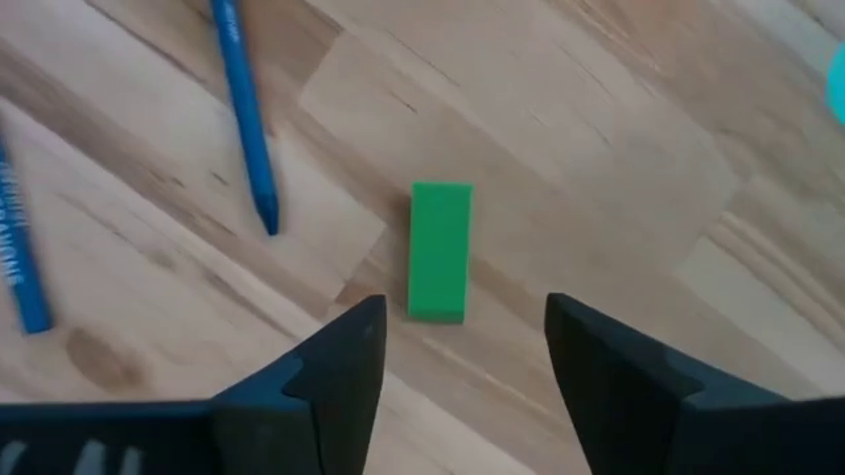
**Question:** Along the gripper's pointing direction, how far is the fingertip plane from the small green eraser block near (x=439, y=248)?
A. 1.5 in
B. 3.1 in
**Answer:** A

